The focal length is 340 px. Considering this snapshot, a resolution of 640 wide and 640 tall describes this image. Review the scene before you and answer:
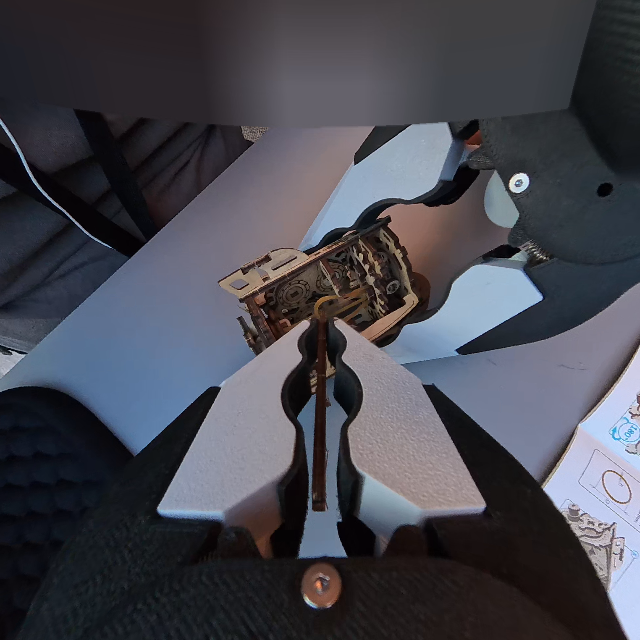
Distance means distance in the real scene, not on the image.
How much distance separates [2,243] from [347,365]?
0.777 feet

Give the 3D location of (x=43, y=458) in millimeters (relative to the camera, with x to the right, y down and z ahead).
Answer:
(-158, 80, 191)

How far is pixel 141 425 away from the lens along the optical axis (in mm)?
213

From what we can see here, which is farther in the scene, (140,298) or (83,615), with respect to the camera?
(140,298)

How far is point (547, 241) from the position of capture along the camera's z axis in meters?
0.112

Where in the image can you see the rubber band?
(336, 301)

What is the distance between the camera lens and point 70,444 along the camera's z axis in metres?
0.192

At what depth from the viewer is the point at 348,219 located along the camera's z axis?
0.161m

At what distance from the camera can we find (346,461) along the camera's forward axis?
7.1cm

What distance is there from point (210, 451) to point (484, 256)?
0.125 metres

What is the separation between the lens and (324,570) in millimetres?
49

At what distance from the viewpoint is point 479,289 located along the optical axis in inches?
5.23

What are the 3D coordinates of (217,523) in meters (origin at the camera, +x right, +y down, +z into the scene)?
(-0.019, 0.038, 0.060)

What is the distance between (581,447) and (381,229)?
7.03 inches

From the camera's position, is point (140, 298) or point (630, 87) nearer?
point (630, 87)

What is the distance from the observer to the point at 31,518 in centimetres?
18.1

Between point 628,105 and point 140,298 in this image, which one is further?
point 140,298

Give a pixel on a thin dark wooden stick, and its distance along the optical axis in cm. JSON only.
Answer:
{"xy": [318, 427], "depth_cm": 9.6}

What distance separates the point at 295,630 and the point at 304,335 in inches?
3.40
